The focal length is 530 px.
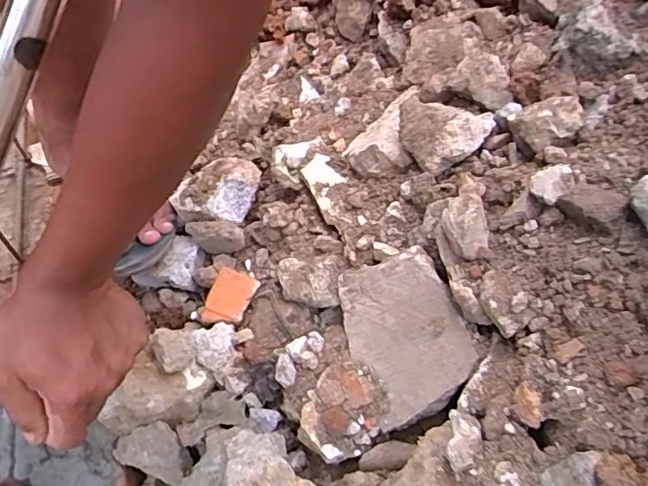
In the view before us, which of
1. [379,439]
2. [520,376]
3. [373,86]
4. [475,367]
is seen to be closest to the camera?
[520,376]

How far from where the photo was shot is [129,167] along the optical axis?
0.321m

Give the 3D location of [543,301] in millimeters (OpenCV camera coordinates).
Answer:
(160, 43, 380)

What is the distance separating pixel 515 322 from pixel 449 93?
0.839ft

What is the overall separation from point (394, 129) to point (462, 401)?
0.272m

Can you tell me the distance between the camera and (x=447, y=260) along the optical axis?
434mm

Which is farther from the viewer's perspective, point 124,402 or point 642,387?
point 124,402

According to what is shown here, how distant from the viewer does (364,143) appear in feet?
1.738

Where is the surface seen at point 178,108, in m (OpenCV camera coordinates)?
(-0.079, -0.074, 0.295)

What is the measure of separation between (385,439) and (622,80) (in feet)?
1.267

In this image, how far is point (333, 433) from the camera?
44.4 centimetres

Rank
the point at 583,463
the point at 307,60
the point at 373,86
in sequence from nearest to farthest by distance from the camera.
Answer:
the point at 583,463
the point at 373,86
the point at 307,60

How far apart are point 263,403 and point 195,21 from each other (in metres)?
0.348

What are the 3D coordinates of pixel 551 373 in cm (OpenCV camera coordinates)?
(15.6, 9.0, 35.7)

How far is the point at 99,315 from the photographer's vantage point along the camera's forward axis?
1.341 ft

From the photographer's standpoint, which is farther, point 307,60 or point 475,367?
point 307,60

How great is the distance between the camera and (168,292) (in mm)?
595

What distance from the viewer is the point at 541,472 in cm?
34.7

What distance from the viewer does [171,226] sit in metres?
0.604

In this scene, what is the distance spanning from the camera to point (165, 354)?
519 millimetres

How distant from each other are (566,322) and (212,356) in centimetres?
33.6

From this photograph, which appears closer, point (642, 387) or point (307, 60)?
point (642, 387)

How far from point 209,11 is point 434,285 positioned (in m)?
0.278
